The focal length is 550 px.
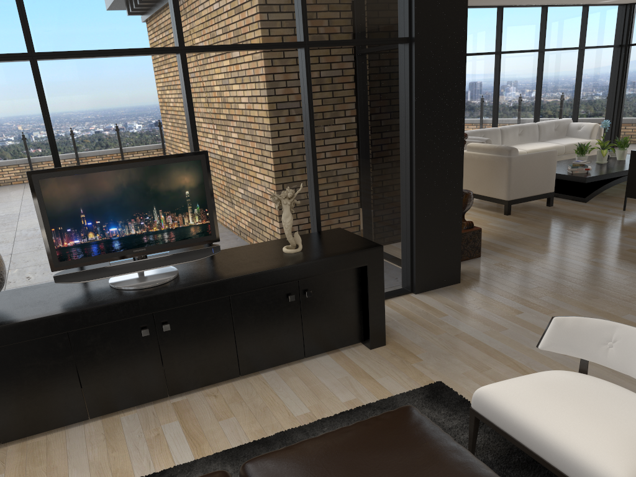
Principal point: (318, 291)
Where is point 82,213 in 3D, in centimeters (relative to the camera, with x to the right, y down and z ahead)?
(-132, -43, 307)

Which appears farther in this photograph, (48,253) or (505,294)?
(505,294)

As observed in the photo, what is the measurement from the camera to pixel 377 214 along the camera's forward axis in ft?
14.7

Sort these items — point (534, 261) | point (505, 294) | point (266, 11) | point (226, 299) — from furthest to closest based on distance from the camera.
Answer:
point (534, 261) > point (505, 294) > point (266, 11) > point (226, 299)

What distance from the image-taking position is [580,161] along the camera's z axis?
7.60 metres

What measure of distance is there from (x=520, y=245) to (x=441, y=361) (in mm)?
2803

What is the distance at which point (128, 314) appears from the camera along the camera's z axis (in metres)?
3.04

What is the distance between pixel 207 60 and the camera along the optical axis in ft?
11.7

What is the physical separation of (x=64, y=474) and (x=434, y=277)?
3.24 m

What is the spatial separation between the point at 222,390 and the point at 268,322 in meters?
0.52

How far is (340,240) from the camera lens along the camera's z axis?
12.6 feet

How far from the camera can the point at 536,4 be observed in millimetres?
9073

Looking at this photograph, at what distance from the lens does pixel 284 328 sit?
11.8ft

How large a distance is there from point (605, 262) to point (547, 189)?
7.69ft

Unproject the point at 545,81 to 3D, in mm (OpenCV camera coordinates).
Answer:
(4102, -3773, 9880)

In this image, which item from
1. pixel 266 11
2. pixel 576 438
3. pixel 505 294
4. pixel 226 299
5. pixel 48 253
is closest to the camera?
pixel 576 438

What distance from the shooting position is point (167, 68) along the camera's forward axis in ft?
11.4

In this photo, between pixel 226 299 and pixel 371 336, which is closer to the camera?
pixel 226 299

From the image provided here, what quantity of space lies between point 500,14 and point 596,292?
6.41 metres

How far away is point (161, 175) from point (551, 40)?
900 centimetres

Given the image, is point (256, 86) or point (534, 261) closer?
point (256, 86)

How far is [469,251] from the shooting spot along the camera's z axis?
18.1 feet

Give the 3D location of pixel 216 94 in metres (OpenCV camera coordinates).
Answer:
(-0.68, -1.31, 3.66)
